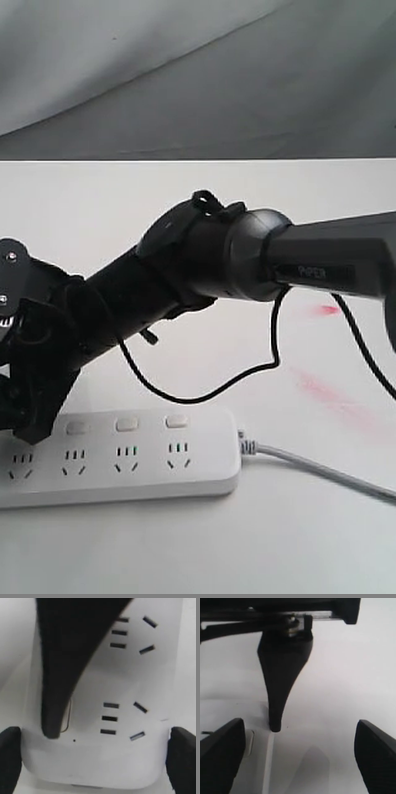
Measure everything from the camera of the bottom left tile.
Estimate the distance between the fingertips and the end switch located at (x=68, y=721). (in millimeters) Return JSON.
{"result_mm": 22}
